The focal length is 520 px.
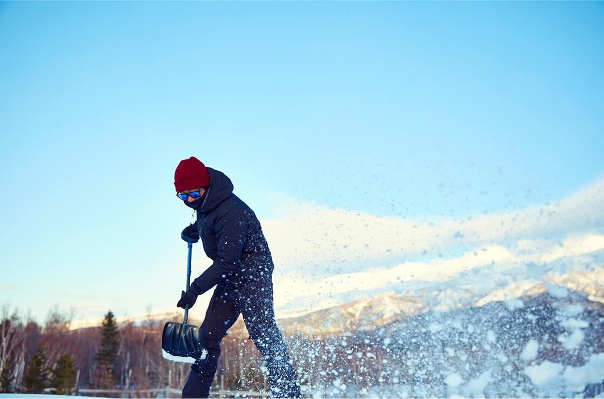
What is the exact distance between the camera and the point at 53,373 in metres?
48.8

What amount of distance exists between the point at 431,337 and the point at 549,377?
882mm

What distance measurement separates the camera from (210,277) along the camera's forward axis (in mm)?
3674

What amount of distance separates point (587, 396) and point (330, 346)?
190 centimetres

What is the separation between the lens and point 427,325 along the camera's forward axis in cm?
412

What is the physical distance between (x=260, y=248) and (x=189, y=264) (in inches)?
29.5

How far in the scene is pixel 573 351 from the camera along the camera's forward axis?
11.3ft

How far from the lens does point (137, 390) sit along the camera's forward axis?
52.4 m

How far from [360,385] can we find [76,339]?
248ft

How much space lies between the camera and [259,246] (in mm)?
3807

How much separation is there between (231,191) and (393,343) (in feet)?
5.91

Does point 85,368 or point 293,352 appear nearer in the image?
point 293,352

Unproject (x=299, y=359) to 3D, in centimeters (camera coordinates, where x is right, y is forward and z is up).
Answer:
(-2, 421, -130)

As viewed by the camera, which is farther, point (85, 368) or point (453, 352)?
point (85, 368)

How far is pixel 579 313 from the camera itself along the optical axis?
3.56 metres

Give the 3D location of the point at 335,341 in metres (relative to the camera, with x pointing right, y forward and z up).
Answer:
(0.28, 4.37, -1.20)

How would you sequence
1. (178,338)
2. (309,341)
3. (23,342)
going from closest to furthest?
(178,338) < (309,341) < (23,342)

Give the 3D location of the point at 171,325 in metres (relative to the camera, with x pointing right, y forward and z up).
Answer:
(-0.95, 3.76, -0.91)

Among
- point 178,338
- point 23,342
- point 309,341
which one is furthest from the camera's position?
point 23,342

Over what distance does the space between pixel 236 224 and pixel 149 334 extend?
228ft

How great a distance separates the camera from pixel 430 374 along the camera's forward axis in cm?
380

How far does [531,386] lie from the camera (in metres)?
3.41
